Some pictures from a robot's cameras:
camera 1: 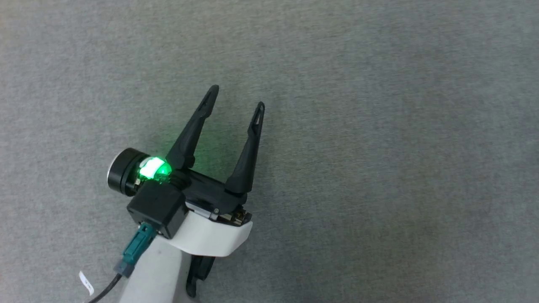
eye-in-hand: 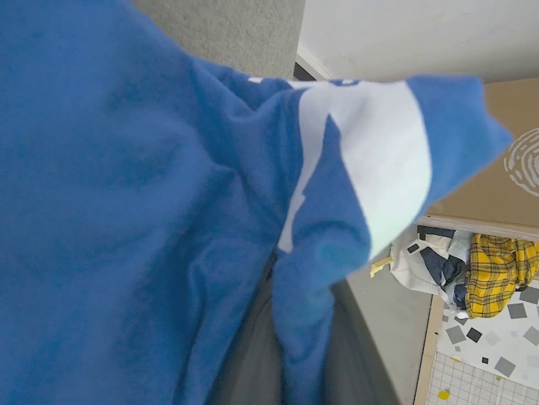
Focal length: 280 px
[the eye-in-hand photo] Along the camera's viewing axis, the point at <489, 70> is 42.6 cm out.
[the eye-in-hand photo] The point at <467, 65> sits 43.7 cm from the camera.
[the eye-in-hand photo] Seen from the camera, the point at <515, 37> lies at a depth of 35.5 cm.
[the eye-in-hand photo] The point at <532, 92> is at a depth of 34.6 cm.
